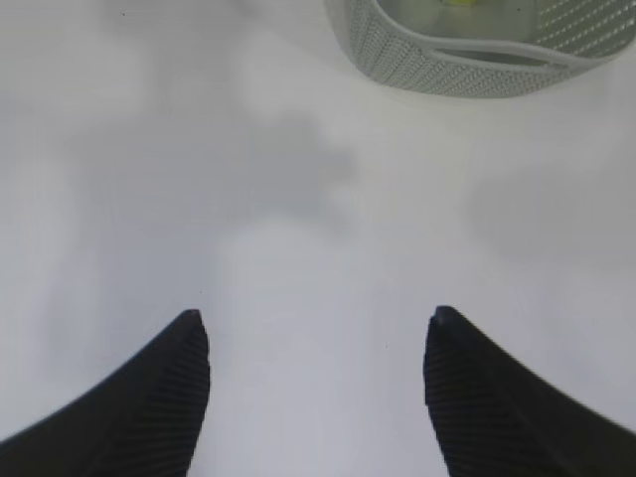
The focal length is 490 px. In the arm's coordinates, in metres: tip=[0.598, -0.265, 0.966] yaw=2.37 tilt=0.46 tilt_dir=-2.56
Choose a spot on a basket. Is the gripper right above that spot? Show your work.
Basket: pixel (457, 70)
Spot straight below the gripper: (279, 268)
Offset right in the picture ≈ 0.089 m
Offset up in the picture ≈ 0.106 m
Picture right, in the arm's axes = (cos(yaw), sin(yaw)) = (cos(2.37), sin(2.37)) = (-0.717, 0.697)
Picture up, in the arm's axes = (-sin(yaw), cos(yaw)) = (-0.697, -0.717)
Move = offset right × picture right + offset up × picture up = 0.089 × (-0.717, 0.697) + 0.106 × (-0.697, -0.717) = (-0.138, -0.014) m
New position = tip + move = (0.598, -0.265) + (-0.138, -0.014) = (0.460, -0.279) m
Distance to move = √((-0.138)² + (-0.014)²) = 0.139 m
Lined up (within 0.02 m)? 0.139 ≥ 0.02, so no
